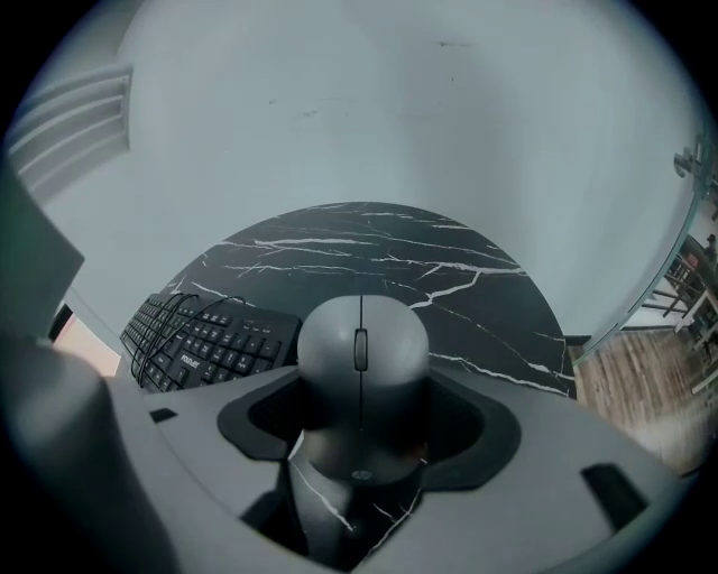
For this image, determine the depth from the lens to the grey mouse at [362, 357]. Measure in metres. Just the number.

0.080

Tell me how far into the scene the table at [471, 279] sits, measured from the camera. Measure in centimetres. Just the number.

22.3

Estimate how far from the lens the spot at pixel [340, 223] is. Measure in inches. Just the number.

15.4

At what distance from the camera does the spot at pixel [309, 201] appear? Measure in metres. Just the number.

0.532

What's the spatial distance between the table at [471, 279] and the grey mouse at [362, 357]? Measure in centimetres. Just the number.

21.8

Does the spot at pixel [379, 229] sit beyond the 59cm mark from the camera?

No

